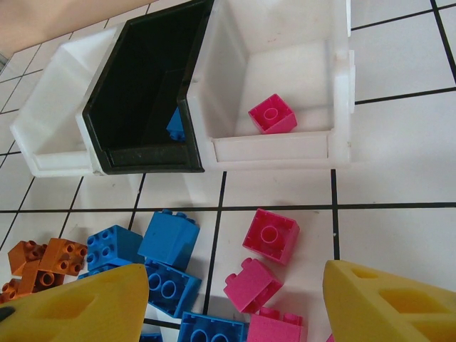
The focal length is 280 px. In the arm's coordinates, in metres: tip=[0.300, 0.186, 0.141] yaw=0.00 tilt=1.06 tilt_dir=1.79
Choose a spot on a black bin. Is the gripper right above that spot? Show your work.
Black bin: pixel (135, 78)
Where the gripper would land: (304, 314)
Error right in the picture ≈ -0.148 m
Error up in the picture ≈ 0.252 m
Picture right, in the arm's axes = (cos(yaw), sin(yaw)) = (cos(0.00), sin(0.00)) = (1.000, 0.000)
Picture up, in the arm's axes = (-sin(yaw), cos(yaw)) = (0.000, 1.000)
Move = error right * picture right + error up * picture up = -0.148 * (1.000, 0.000) + 0.252 * (0.000, 1.000) = (-0.148, 0.252) m
Target = tip + move = (0.300, 0.186) + (-0.148, 0.252) = (0.152, 0.438) m
Distance to move = sqrt((-0.148)^2 + 0.252^2) = 0.292 m
Lined up (within 0.02 m)? 0.292 >= 0.02, so no
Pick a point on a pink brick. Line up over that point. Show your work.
Pink brick: pixel (273, 114)
Where the gripper would land: (304, 314)
Error right in the picture ≈ 0.001 m
Error up in the picture ≈ 0.164 m
Picture right, in the arm's axes = (cos(yaw), sin(yaw)) = (cos(0.00), sin(0.00)) = (1.000, 0.000)
Picture up, in the arm's axes = (-sin(yaw), cos(yaw)) = (0.000, 1.000)
Move = error right * picture right + error up * picture up = 0.001 * (1.000, 0.000) + 0.164 * (0.000, 1.000) = (0.001, 0.164) m
Target = tip + move = (0.300, 0.186) + (0.001, 0.164) = (0.301, 0.350) m
Distance to move = sqrt(0.001^2 + 0.164^2) = 0.164 m
Lined up before the move (within 0.02 m)? 0.164 >= 0.02, so no
